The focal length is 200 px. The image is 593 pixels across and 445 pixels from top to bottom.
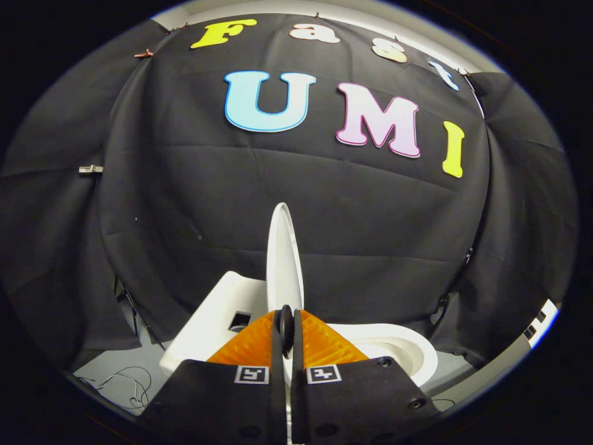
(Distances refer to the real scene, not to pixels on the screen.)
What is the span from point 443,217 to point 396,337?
629 mm

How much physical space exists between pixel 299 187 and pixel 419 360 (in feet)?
2.466

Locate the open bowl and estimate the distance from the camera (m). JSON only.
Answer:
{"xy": [401, 349], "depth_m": 0.454}

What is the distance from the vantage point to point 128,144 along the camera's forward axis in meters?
0.517

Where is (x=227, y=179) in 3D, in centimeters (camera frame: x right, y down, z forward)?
(-22.3, -16.3, 62.2)

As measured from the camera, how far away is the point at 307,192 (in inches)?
26.34

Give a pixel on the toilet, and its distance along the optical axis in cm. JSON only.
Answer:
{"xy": [209, 321], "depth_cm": 29.3}

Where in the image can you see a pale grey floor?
(101, 371)

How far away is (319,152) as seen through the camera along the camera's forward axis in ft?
2.107

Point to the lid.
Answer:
[283, 262]

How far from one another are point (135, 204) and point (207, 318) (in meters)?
0.608

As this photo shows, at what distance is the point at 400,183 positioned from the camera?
27.41 inches

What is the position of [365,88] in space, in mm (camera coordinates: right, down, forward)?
(273, -603, 586)

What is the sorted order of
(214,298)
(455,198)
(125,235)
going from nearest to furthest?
(214,298) → (125,235) → (455,198)

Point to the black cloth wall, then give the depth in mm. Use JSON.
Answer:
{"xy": [185, 204], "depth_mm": 619}

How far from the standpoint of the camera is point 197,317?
11.38 inches

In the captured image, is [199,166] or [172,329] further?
[172,329]

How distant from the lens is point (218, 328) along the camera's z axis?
0.941 ft

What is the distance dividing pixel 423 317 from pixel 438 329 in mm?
157

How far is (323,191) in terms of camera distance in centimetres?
67.5

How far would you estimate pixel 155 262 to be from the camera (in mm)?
661
